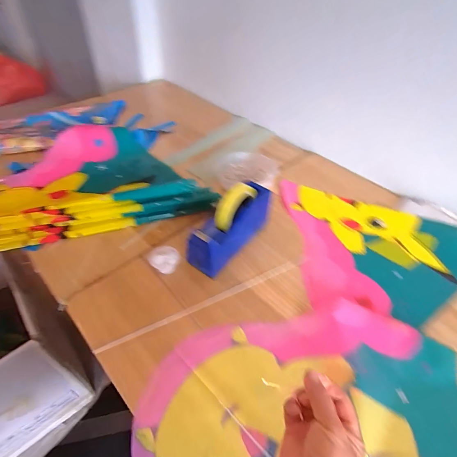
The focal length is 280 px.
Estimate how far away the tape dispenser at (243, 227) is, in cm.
54.7
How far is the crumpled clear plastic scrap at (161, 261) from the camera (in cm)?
53.8
